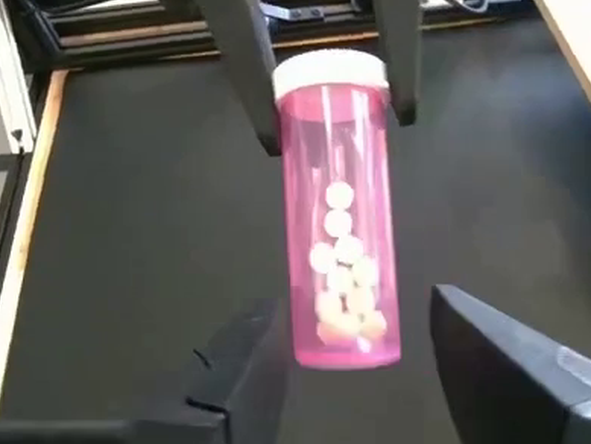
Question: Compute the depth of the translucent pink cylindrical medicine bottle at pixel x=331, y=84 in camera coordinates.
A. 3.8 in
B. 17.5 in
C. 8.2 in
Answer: A.

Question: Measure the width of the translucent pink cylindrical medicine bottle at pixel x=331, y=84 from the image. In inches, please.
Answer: 0.9 in

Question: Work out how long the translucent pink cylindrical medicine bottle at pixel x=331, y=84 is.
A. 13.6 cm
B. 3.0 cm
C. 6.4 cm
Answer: C.

